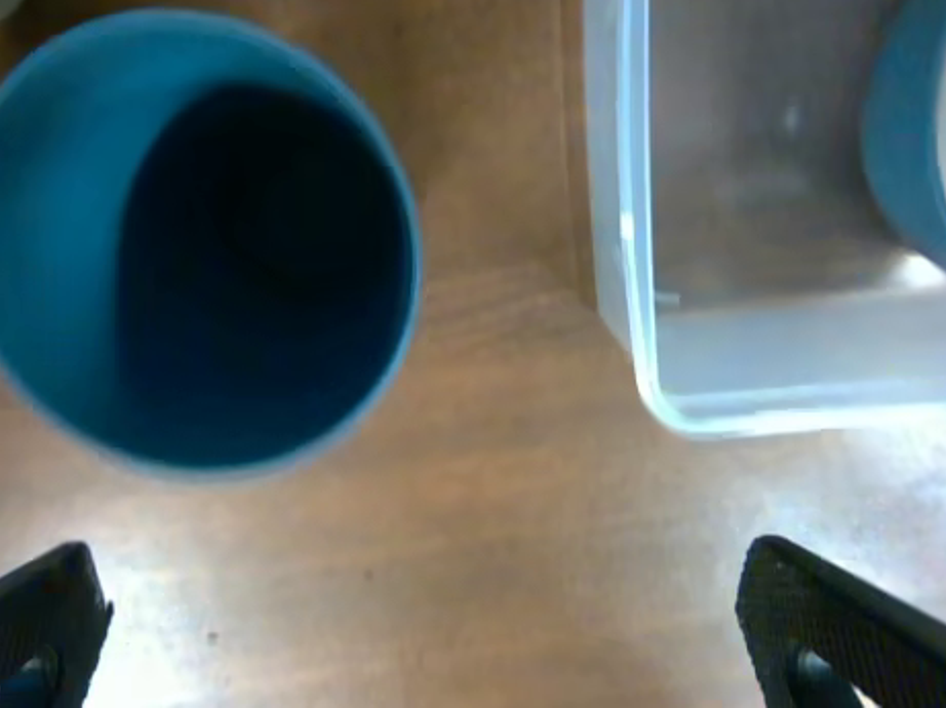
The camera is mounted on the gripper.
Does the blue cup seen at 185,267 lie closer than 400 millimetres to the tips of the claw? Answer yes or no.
Yes
